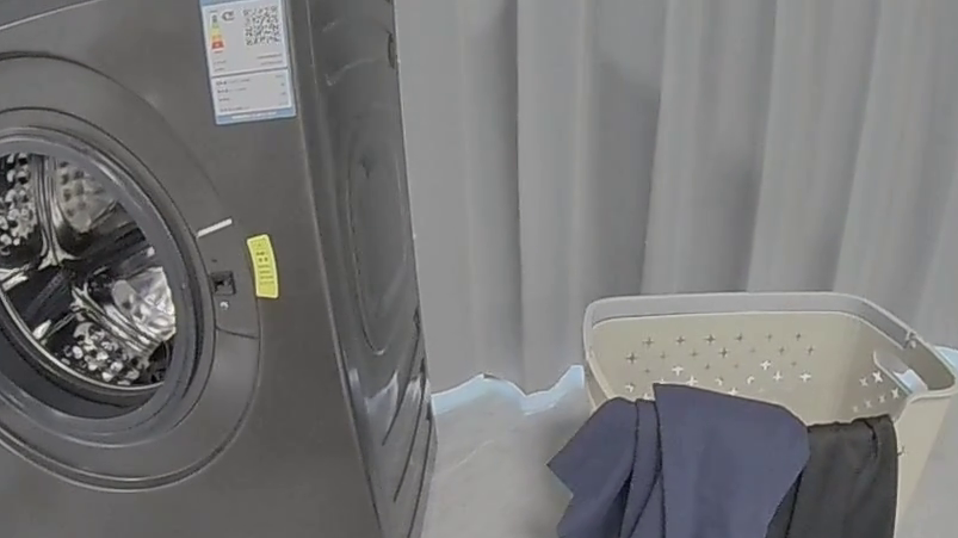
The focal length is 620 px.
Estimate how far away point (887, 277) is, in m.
1.15
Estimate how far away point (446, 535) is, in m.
0.88
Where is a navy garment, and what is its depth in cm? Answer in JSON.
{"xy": [677, 477], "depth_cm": 50.8}
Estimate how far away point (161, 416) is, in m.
0.56
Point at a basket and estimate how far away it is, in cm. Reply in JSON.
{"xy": [828, 357], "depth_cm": 78.4}
